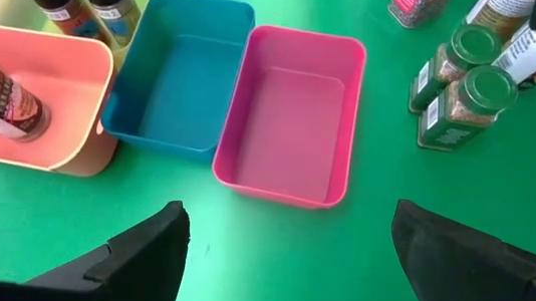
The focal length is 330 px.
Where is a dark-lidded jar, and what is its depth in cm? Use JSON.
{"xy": [461, 113], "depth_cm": 29.8}
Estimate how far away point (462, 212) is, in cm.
35.3
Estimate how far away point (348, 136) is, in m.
0.323
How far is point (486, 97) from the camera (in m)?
0.276
